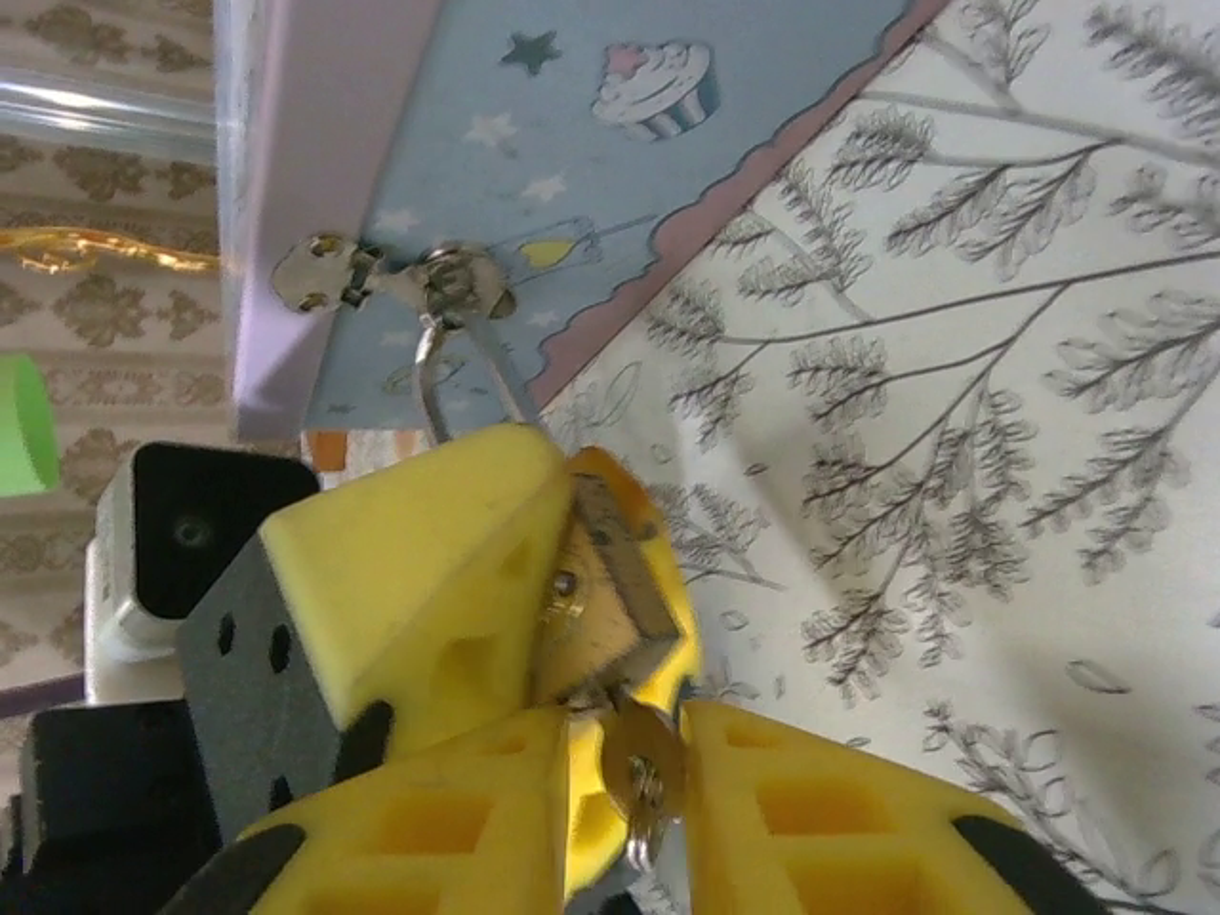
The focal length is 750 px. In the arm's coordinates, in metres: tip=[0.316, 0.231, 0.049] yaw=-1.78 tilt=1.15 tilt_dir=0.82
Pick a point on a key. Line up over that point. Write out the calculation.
Key: pixel (643, 763)
Where the gripper would land: (625, 740)
Error right in the image ≈ 0.010 m
Error up in the image ≈ 0.001 m
Image right, in the arm's axes = (cos(yaw), sin(yaw)) = (cos(-1.78), sin(-1.78)) = (-0.208, -0.978)
Image up, in the arm's axes = (-sin(yaw), cos(yaw)) = (0.978, -0.208)
Move = error right * image right + error up * image up = 0.010 * (-0.208, -0.978) + 0.001 * (0.978, -0.208) = (-0.001, -0.010) m
Goal = tip + move = (0.316, 0.231) + (-0.001, -0.010) = (0.315, 0.221) m
Length of the move = sqrt((-0.001)^2 + (-0.010)^2) = 0.010 m
Already lined up (within 0.02 m)? 0.010 < 0.02, so yes
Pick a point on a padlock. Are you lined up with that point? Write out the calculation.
Padlock: pixel (601, 563)
Where the gripper would land: (625, 740)
Error right in the image ≈ 0.003 m
Error up in the image ≈ 0.023 m
Image right, in the arm's axes = (cos(yaw), sin(yaw)) = (cos(-1.78), sin(-1.78)) = (-0.208, -0.978)
Image up, in the arm's axes = (-sin(yaw), cos(yaw)) = (0.978, -0.208)
Move = error right * image right + error up * image up = 0.003 * (-0.208, -0.978) + 0.023 * (0.978, -0.208) = (0.022, -0.008) m
Goal = tip + move = (0.316, 0.231) + (0.022, -0.008) = (0.338, 0.223) m
Length of the move = sqrt(0.022^2 + (-0.008)^2) = 0.023 m
Lined up (within 0.02 m)? 0.023 >= 0.02, so no
